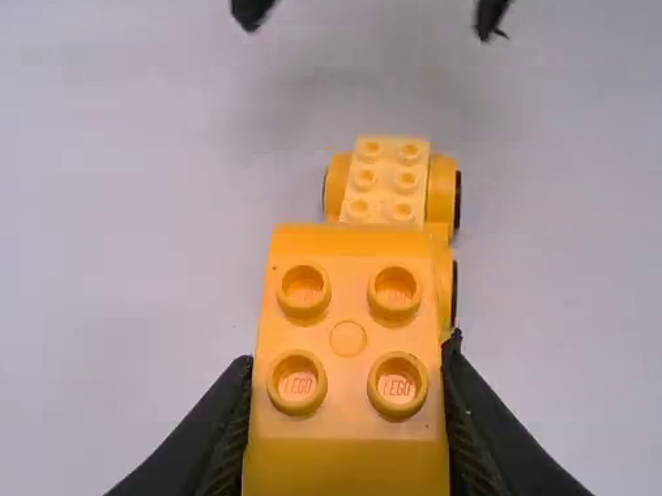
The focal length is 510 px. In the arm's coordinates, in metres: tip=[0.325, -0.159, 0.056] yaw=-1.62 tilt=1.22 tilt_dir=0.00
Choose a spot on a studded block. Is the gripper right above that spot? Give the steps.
Studded block: pixel (350, 330)
Spot straight below the gripper: (348, 381)
Offset right in the image ≈ 0.002 m
Offset up in the image ≈ 0.004 m
Image right, in the arm's axes = (cos(yaw), sin(yaw)) = (cos(-1.62), sin(-1.62)) = (-0.049, -0.999)
Image up, in the arm's axes = (-sin(yaw), cos(yaw)) = (0.999, -0.049)
Move = offset right × image right + offset up × image up = 0.002 × (-0.049, -0.999) + 0.004 × (0.999, -0.049) = (0.004, -0.002) m
New position = tip + move = (0.325, -0.159) + (0.004, -0.002) = (0.329, -0.161) m
Distance to move = √(0.004² + (-0.002)²) = 0.004 m
Lined up (within 0.02 m)? 0.004 < 0.02, so yes
